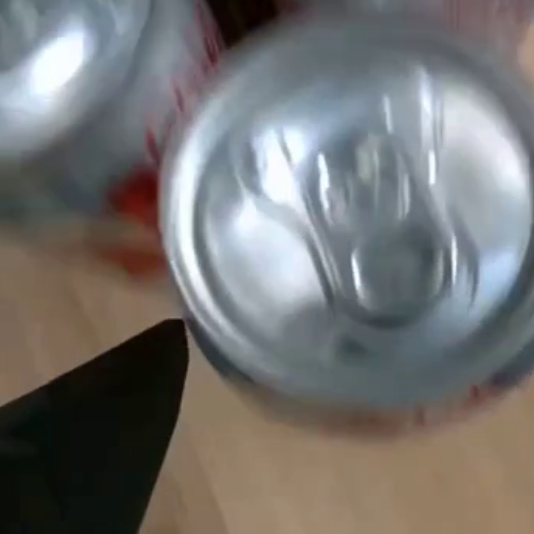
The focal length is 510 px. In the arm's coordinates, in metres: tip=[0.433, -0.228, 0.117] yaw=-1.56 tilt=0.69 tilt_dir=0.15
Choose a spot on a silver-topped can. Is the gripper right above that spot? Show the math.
Silver-topped can: at (368, 222)
Going straight down, the gripper lands at: (376, 340)
Offset right in the image ≈ 0.000 m
Offset up in the image ≈ 0.010 m
Image right, in the arm's axes = (cos(yaw), sin(yaw)) = (cos(-1.56), sin(-1.56)) = (0.011, -1.000)
Image up, in the arm's axes = (-sin(yaw), cos(yaw)) = (1.000, 0.011)
Move = offset right × image right + offset up × image up = 0.000 × (0.011, -1.000) + 0.010 × (1.000, 0.011) = (0.010, 0.000) m
New position = tip + move = (0.433, -0.228) + (0.010, 0.000) = (0.443, -0.228) m
Distance to move = √(0.010² + 0.000²) = 0.010 m
Lined up (within 0.02 m)? 0.010 < 0.02, so yes
